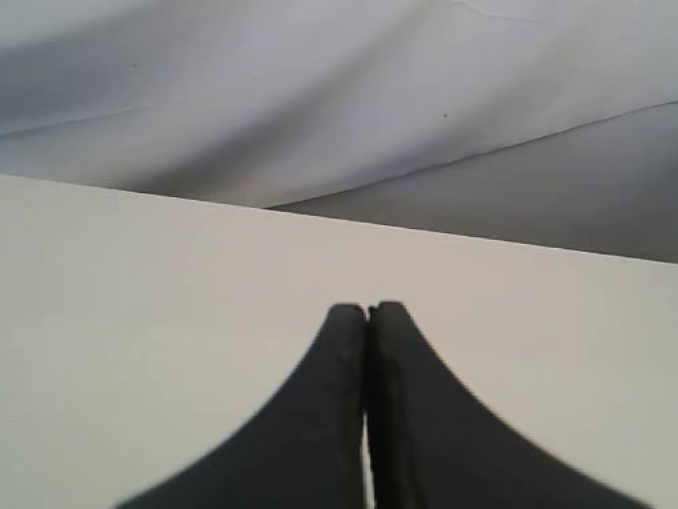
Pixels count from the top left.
depth of the surface at (48, 99)
[cm] No need to be exact. Tell me briefly. -> 89 centimetres.
What's nearer the camera in this picture, the surface at (67, 24) or the surface at (365, 289)? Tell me briefly. -> The closer one is the surface at (365, 289).
Camera distance of the surface at (9, 95) (cm)? No need to be exact. Tell me briefly. -> Maybe 89 centimetres.
Distance of the surface at (405, 47) from the lens (cm)? No need to be exact. Tell me briefly. -> Close to 87 centimetres.
